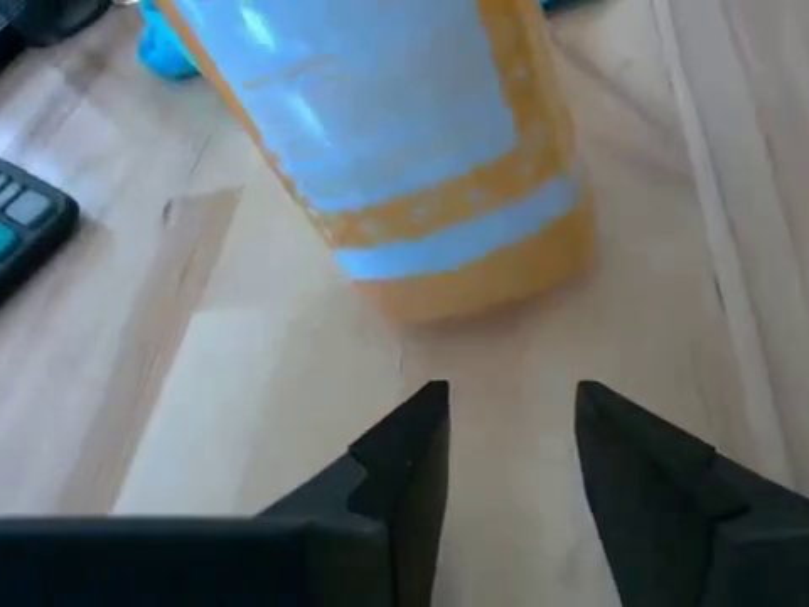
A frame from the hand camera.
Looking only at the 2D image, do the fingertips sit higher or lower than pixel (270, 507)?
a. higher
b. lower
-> a.
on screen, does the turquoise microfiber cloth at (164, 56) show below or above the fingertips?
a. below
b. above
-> b.
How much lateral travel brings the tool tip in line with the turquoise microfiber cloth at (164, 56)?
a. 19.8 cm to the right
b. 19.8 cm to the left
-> b.
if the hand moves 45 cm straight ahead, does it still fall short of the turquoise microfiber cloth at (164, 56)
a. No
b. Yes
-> a.
